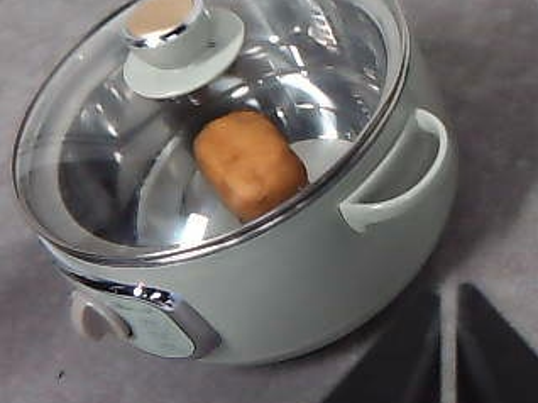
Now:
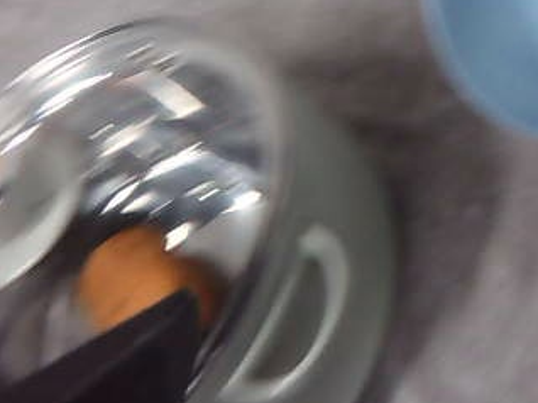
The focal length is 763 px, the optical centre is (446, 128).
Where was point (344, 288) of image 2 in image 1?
[451, 153]
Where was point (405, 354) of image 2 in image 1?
[451, 263]
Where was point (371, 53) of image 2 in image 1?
[443, 40]
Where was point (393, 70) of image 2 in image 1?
[462, 55]
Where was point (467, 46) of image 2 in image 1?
out of view
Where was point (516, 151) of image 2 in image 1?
out of view
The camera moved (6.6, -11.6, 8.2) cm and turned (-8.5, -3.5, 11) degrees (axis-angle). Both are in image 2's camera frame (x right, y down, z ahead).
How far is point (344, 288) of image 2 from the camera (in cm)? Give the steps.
Match in image 1: (451, 153)
Lens distortion: small
Without the rotation = (451, 153) rotated by (8.5, 3.5, -11) degrees = (491, 34)
Parallax in y = 34 - 288 = -254 px
Pixels from centre = 34 - 128 = -94 px
Depth = (focal length * move down - pixels from centre * move ahead) / parallax = (763 * (-11.6) - (-94) * 8.2) / (-254) = (-8850.8 - (-770.8)) / (-254) = -8080 / (-254) = 31.8 cm
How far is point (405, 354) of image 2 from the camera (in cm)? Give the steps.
Match in image 1: (451, 263)
Lens distortion: small
Without the rotation = (451, 263) rotated by (8.5, 3.5, -11) degrees = (512, 141)
Parallax in y = 141 - 354 = -213 px
Pixels from centre = 141 - 128 = 13 px
Depth = (focal length * move down - pixels from centre * move ahead) / parallax = (763 * (-11.6) - 13 * 8.2) / (-213) = (-8850.8 - 106.6) / (-213) = -8957.4 / (-213) = 42.1 cm
